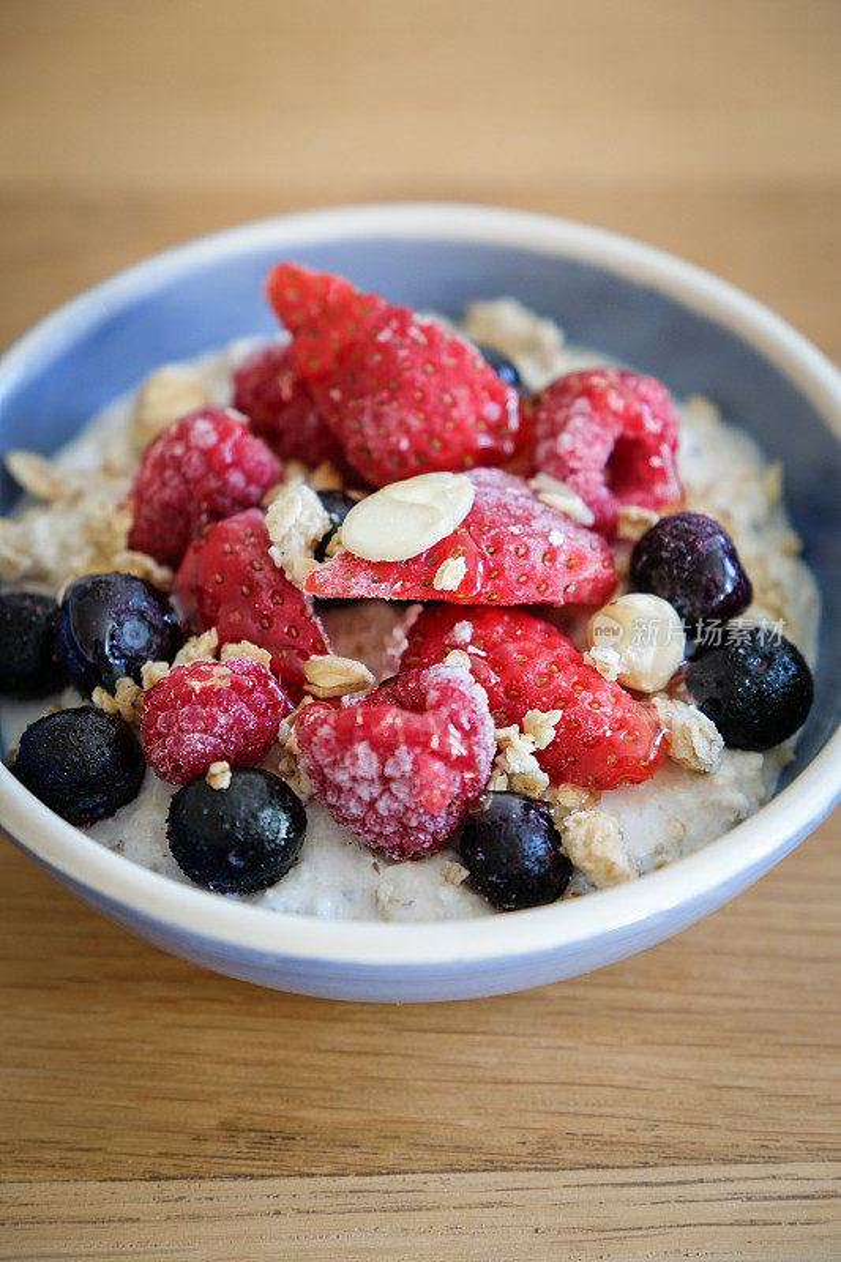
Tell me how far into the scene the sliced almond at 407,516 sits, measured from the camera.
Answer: 196 mm
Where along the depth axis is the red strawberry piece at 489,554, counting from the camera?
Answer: 194 mm
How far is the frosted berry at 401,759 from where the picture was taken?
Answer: 177 mm
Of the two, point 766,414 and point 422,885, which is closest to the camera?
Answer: point 422,885
